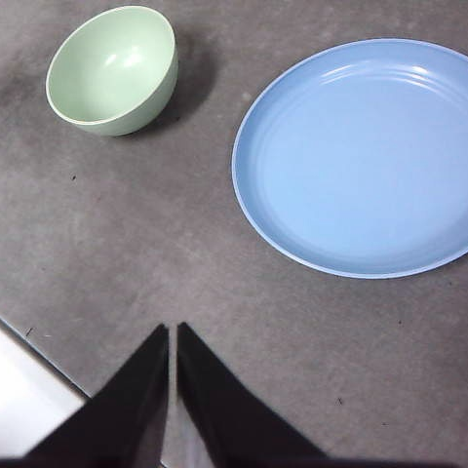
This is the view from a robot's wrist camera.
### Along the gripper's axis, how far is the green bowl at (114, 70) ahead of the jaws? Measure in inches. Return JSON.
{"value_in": 15.7}

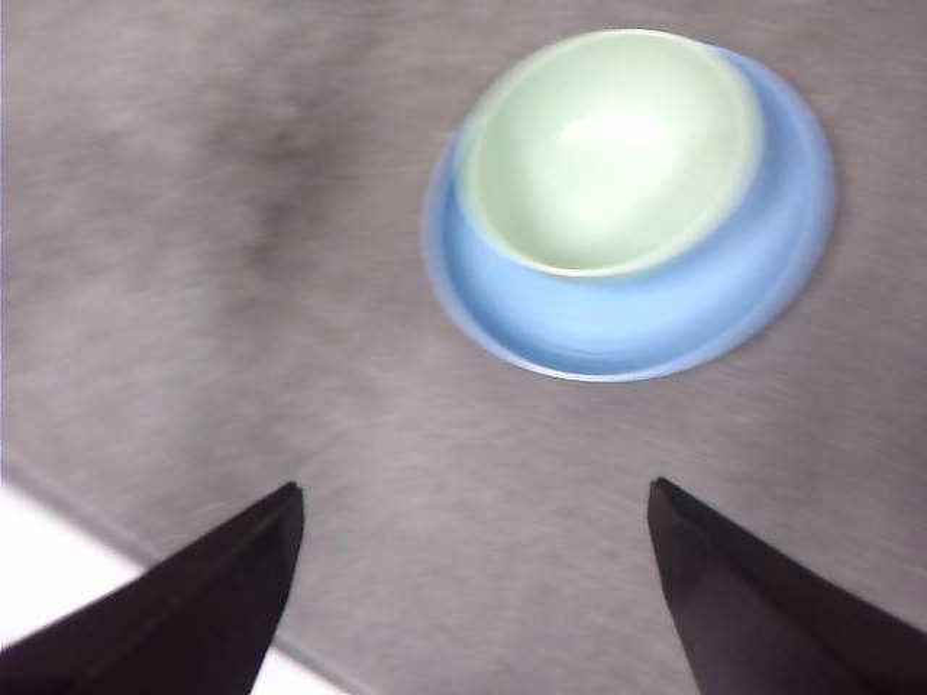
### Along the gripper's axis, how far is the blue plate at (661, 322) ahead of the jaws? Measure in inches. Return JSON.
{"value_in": 8.4}

